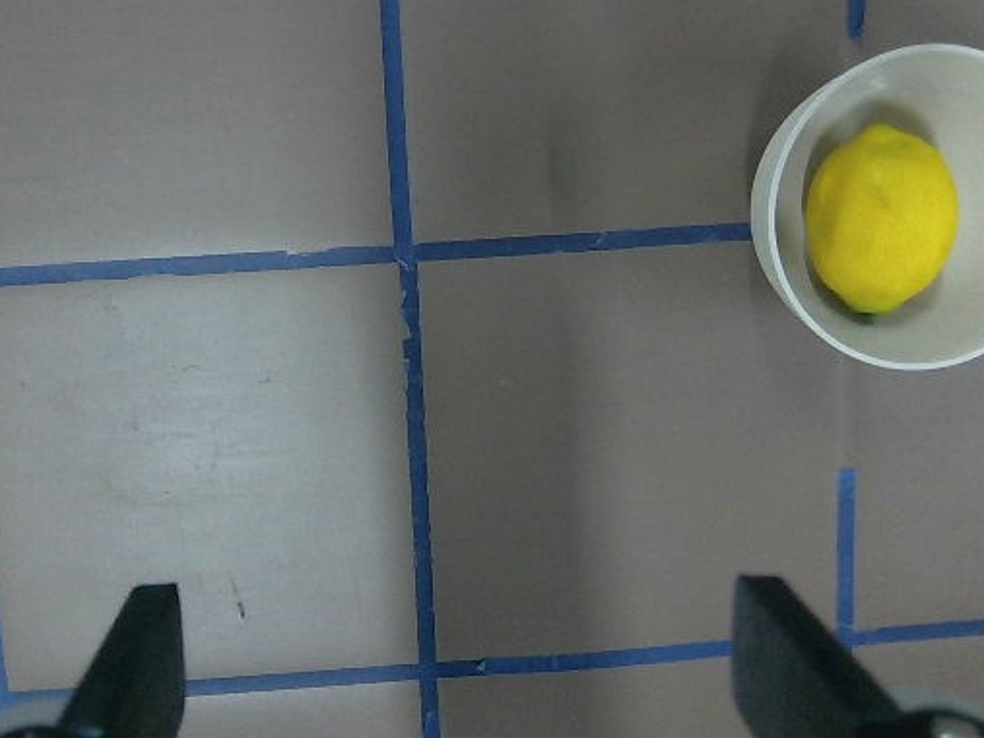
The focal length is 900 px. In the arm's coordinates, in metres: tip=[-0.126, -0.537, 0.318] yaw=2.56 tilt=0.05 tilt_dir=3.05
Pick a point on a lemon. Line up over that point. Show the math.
Lemon: pixel (884, 199)
Going straight down, the gripper lands at: (384, 328)
Gap right in the picture ≈ 0.236 m
Gap up in the picture ≈ 0.063 m
Picture right, in the arm's axes = (cos(yaw), sin(yaw)) = (cos(2.56), sin(2.56)) = (-0.836, 0.549)
Picture up, in the arm's axes = (-sin(yaw), cos(yaw)) = (-0.549, -0.836)
Move = gap right × picture right + gap up × picture up = 0.236 × (-0.836, 0.549) + 0.063 × (-0.549, -0.836) = (-0.232, 0.077) m
Target = tip + move = (-0.126, -0.537) + (-0.232, 0.077) = (-0.358, -0.460) m
Length of the move = √((-0.232)² + 0.077²) = 0.244 m
Lined up to begin with (within 0.02 m)? 0.244 ≥ 0.02, so no
